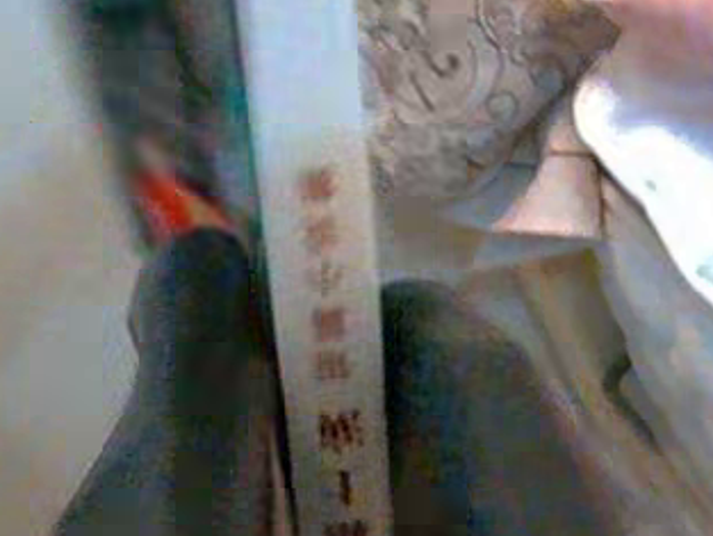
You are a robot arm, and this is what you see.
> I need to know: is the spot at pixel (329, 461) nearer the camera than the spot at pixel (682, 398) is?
Yes.
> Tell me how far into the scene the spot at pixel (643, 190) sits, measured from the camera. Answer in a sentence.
The distance from the camera to the spot at pixel (643, 190) comes out to 47.0 cm.
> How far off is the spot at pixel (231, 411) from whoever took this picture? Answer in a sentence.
The spot at pixel (231, 411) is at a depth of 6.8 cm.
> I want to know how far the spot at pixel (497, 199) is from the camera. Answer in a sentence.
The camera is separated from the spot at pixel (497, 199) by 59.0 cm.
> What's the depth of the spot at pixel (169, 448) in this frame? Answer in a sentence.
The camera sees the spot at pixel (169, 448) at a depth of 6.4 cm.
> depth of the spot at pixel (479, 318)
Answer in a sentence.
From where the picture was taken, the spot at pixel (479, 318) is about 8.3 cm away.
